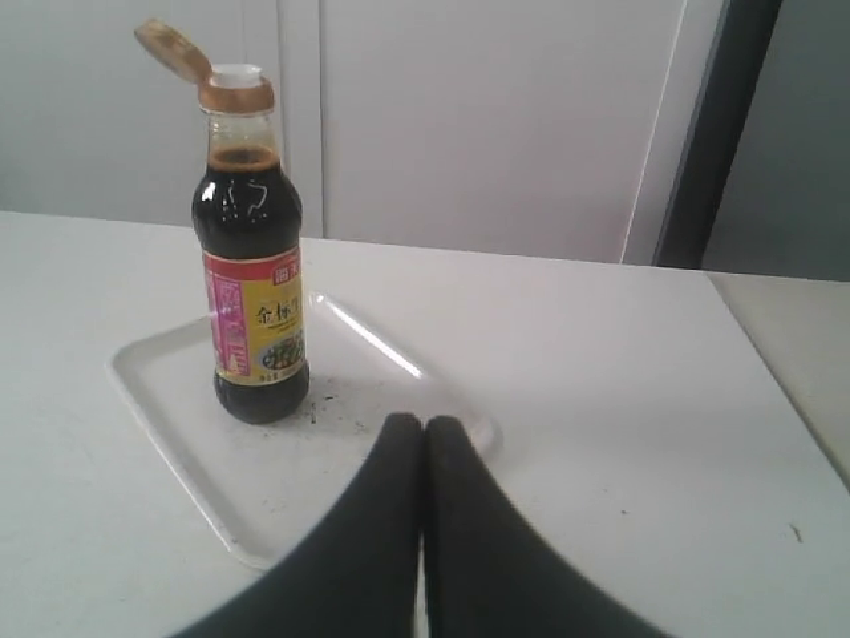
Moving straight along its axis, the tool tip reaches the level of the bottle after 0.273 m.
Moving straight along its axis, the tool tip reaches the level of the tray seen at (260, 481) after 0.247 m.
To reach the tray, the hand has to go left.
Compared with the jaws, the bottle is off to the left.
